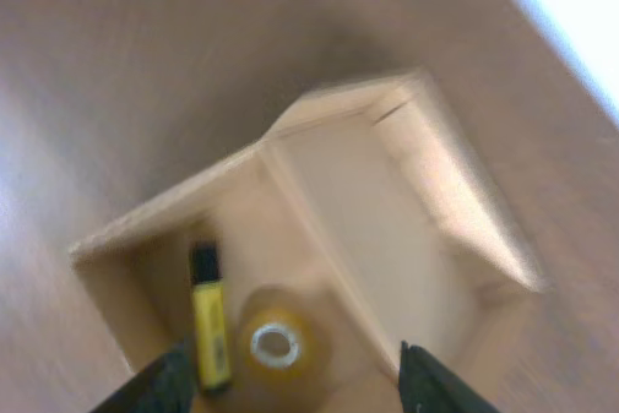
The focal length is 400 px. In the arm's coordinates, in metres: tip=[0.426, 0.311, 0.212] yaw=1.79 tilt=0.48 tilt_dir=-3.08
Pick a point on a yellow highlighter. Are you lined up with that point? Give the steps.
Yellow highlighter: pixel (205, 264)
Going straight down, the gripper lands at: (276, 276)
Gap right in the picture ≈ -0.054 m
Gap up in the picture ≈ 0.009 m
Picture right, in the arm's axes = (cos(yaw), sin(yaw)) = (cos(1.79), sin(1.79)) = (-0.217, 0.976)
Picture up, in the arm's axes = (-sin(yaw), cos(yaw)) = (-0.976, -0.217)
Move = gap right × picture right + gap up × picture up = -0.054 × (-0.217, 0.976) + 0.009 × (-0.976, -0.217) = (0.003, -0.055) m
New position = tip + move = (0.426, 0.311) + (0.003, -0.055) = (0.429, 0.256) m
Length of the move = √(0.003² + (-0.055)²) = 0.055 m
Lined up (within 0.02 m)? 0.055 ≥ 0.02, so no
